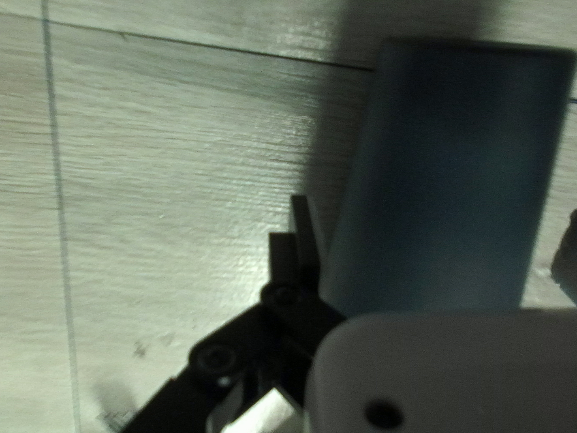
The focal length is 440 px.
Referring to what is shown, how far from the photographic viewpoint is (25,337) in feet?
0.76

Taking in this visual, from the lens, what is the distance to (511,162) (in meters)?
0.17

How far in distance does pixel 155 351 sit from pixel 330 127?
16.0cm

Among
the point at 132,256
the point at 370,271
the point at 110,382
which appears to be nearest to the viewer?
the point at 370,271

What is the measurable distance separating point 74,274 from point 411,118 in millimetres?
174

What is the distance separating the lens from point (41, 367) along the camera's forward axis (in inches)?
9.57

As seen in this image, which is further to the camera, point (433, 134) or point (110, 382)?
point (110, 382)

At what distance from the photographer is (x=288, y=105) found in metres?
0.18

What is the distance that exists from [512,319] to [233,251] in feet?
0.50

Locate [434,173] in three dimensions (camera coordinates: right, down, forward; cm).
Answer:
(5.5, -1.6, 16.8)

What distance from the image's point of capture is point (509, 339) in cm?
7.8

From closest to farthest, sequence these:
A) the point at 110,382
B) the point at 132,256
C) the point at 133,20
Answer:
the point at 133,20 < the point at 132,256 < the point at 110,382

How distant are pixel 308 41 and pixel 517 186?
0.317ft

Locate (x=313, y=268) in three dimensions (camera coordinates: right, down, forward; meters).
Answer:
(0.006, 0.013, 0.111)

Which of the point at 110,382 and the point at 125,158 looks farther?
the point at 110,382

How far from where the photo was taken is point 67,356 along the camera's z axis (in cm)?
24.2

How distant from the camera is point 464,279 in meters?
0.18

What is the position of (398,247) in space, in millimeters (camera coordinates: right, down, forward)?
(43, 12, 177)

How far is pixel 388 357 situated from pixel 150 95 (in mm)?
144

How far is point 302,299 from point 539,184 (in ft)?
0.39

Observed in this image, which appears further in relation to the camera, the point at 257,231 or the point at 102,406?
the point at 102,406

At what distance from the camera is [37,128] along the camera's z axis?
0.18 m

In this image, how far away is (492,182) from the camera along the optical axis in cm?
16.7
